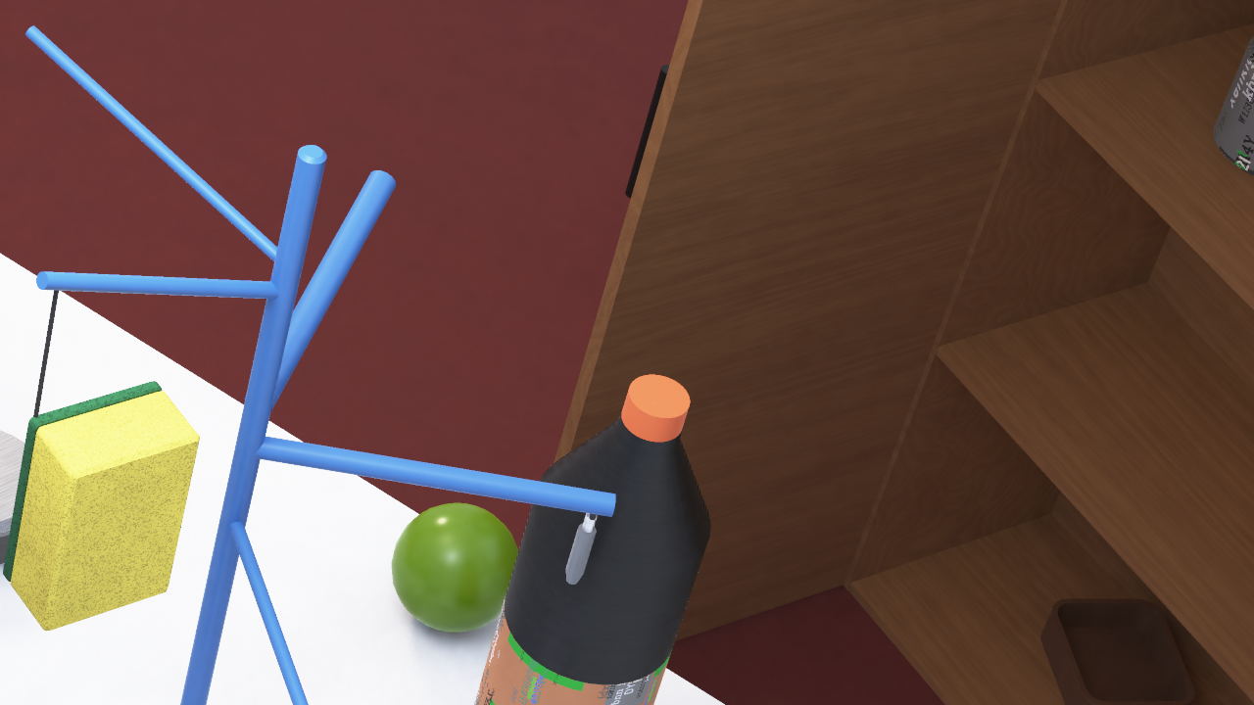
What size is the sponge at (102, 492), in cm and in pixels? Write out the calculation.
True span ~ 10.9 cm
Endpoints: (81, 619), (120, 390)
Span in the image = sqrt((120 - 81)**2 + (619 - 390)**2) = 232 px
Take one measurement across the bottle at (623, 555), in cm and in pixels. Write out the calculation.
True span ~ 8.6 cm
Endpoints: (525, 527), (695, 577)
Span in the image = sqrt((695 - 525)**2 + (577 - 527)**2) = 177 px
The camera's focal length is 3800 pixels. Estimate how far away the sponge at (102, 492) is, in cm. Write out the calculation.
Depth = focal length * true span / span in the image = 3800 * 10.9 / 232 = 178.5 cm
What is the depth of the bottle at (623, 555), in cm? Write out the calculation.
Depth = focal length * true span / span in the image = 3800 * 8.6 / 177 = 184.6 cm
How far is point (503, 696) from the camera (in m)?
1.911
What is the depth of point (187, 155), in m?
3.514
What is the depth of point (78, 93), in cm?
354.5
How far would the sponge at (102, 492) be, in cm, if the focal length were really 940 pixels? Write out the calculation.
Depth = focal length * true span / span in the image = 940 * 10.9 / 232 = 44.2 cm
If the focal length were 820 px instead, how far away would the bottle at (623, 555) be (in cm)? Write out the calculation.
Depth = focal length * true span / span in the image = 820 * 8.6 / 177 = 39.8 cm
